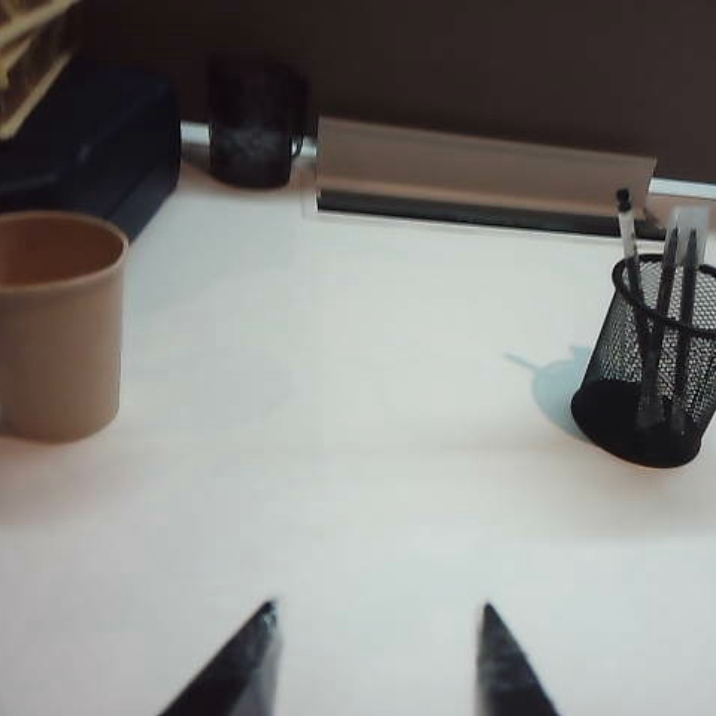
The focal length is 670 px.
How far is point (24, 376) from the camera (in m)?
0.31
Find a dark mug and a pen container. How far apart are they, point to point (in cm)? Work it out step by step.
Dark mug: at (257, 93), depth ≈ 59.0 cm
Pen container: at (691, 354), depth ≈ 35.9 cm
Gap across the image ≈ 37.1 cm
Depth gap = 59.0 − 35.9 = 23.1 cm
Distance = √(gap across the image² + depth gap²) = √(37.1² + 23.1²) = 43.7 cm
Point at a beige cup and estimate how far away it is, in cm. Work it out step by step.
Location: (70, 252)
Opposite edges: (40, 212), (40, 437)
Size in pixels = 437 − 212 = 225 px
Actual size ≈ 11.0 cm
Depth = focal length × actual size / size in pixels = 670 × 11.0 / 225 = 32.8 cm
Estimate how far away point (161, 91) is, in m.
0.54
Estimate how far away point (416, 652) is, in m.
0.28
